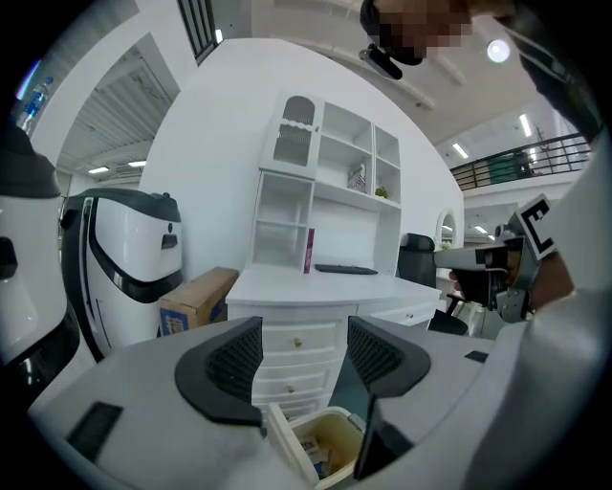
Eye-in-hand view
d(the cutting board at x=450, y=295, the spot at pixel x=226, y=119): Not in the image
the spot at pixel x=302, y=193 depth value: 93.8 centimetres
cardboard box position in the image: x=196, y=297
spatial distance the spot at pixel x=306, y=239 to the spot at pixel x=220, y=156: 94.6 centimetres
